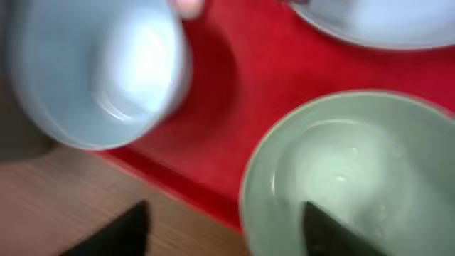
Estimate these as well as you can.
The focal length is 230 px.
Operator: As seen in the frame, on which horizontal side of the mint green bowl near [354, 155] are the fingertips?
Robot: left
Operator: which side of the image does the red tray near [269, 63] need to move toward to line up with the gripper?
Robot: left
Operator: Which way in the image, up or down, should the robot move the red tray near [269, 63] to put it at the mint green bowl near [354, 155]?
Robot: down
